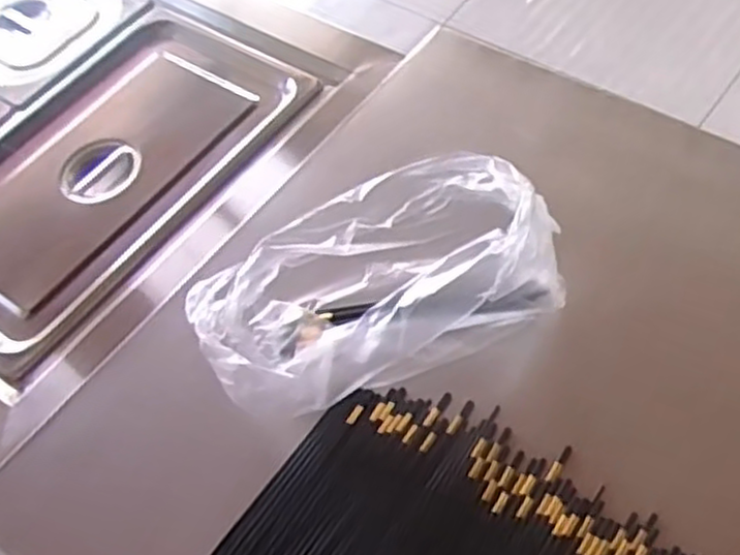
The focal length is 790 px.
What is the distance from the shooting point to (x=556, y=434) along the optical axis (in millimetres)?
756

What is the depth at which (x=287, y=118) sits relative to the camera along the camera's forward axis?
107.3 centimetres

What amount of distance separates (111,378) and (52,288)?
167 millimetres

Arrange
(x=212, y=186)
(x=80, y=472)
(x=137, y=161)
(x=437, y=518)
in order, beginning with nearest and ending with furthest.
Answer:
1. (x=437, y=518)
2. (x=80, y=472)
3. (x=212, y=186)
4. (x=137, y=161)

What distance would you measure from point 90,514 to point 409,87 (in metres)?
0.646

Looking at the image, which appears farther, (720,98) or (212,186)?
(720,98)

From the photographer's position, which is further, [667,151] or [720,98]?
[720,98]

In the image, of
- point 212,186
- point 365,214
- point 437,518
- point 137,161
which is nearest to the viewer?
point 437,518

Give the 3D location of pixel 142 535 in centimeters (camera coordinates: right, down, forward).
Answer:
(-29.2, 33.5, 104.6)

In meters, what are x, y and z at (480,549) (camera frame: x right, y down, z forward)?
(0.095, 0.235, 0.668)

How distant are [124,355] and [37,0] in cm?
82.7

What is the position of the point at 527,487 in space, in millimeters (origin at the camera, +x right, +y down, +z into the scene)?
(141, 188, 690)

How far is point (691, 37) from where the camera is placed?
187.2 centimetres

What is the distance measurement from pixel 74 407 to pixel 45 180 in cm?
37.6

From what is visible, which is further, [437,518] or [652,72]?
[652,72]

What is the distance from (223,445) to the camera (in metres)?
1.054

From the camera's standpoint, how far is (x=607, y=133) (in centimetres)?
94.6

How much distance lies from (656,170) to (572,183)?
101 millimetres

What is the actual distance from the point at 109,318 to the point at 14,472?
0.186 meters

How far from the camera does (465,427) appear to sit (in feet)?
2.414

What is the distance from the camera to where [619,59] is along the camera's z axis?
184.4 cm

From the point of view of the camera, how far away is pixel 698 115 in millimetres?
1823

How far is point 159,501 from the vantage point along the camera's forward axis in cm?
102.9
